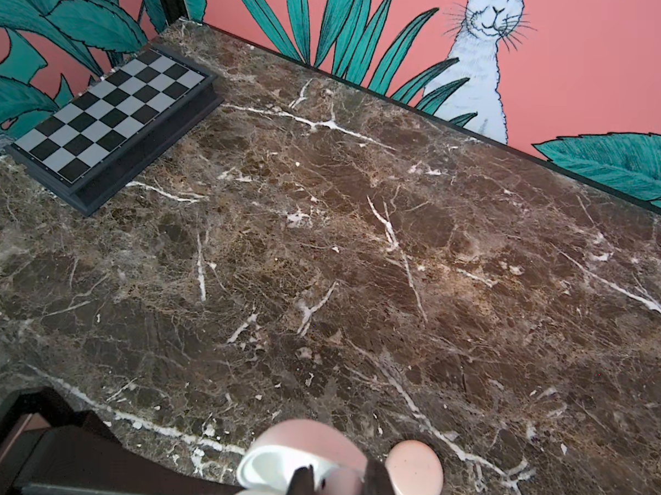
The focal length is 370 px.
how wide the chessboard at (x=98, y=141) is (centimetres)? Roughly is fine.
Around 13cm, I'd say.
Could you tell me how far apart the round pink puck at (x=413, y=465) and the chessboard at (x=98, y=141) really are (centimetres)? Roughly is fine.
~49cm
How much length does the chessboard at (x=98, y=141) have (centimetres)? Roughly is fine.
I'd say 25cm.
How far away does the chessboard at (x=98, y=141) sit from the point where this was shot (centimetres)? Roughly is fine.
I'd say 46cm.
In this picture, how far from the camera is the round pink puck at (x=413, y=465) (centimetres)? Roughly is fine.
Close to 31cm.
